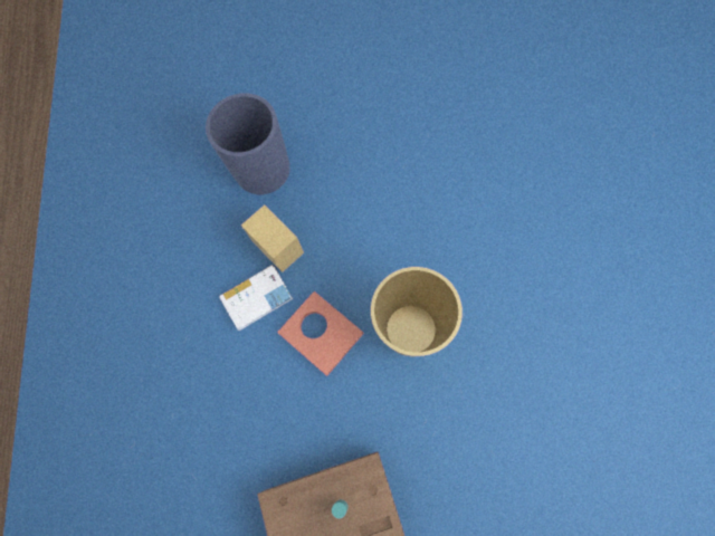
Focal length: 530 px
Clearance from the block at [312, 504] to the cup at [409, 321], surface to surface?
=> 91 millimetres
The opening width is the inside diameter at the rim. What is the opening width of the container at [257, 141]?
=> 63 millimetres
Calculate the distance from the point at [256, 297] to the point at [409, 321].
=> 162 millimetres
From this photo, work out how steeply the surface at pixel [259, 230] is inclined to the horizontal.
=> 0°
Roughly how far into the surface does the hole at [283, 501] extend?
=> 3 millimetres
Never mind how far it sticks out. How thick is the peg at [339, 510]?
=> 12 millimetres
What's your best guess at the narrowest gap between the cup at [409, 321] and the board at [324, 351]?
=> 21 millimetres
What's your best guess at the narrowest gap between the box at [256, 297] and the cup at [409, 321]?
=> 100 millimetres
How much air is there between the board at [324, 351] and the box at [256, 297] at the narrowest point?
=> 14 millimetres
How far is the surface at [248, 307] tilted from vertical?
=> 90°
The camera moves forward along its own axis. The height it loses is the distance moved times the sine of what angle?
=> 73°
